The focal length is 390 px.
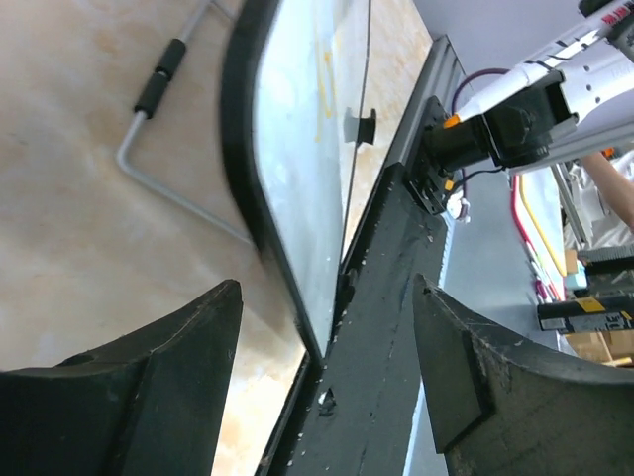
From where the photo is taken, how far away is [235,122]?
0.068 meters

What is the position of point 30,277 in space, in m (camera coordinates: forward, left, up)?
(0.154, 0.118, -0.015)

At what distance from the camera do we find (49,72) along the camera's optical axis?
17.6 centimetres

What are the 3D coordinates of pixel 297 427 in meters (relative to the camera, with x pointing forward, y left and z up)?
(0.241, 0.015, -0.118)

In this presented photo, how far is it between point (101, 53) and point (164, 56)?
0.033 meters

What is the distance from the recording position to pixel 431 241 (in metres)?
0.434

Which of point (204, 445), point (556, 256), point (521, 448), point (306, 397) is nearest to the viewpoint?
point (521, 448)

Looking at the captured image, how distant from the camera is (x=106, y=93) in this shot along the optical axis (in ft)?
0.637

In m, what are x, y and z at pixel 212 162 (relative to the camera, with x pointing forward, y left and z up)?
(0.235, 0.067, 0.047)

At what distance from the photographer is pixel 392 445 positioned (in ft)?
0.995

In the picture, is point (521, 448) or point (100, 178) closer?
point (521, 448)

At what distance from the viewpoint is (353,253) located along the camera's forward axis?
333 millimetres

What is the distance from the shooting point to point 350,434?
0.891 feet

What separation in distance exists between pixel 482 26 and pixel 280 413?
27.39 inches

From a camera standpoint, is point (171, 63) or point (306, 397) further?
point (306, 397)

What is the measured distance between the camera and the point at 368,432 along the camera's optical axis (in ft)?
0.936

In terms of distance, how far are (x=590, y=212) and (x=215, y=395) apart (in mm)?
1540

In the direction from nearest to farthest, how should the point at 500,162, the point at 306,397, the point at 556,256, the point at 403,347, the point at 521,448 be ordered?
the point at 521,448 → the point at 306,397 → the point at 403,347 → the point at 500,162 → the point at 556,256

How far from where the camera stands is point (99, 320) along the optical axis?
16.9cm

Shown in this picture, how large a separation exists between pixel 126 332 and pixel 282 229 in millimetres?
126

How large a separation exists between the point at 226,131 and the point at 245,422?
0.190 meters

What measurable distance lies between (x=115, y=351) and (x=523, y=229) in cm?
80.7

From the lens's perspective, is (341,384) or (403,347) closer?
(341,384)
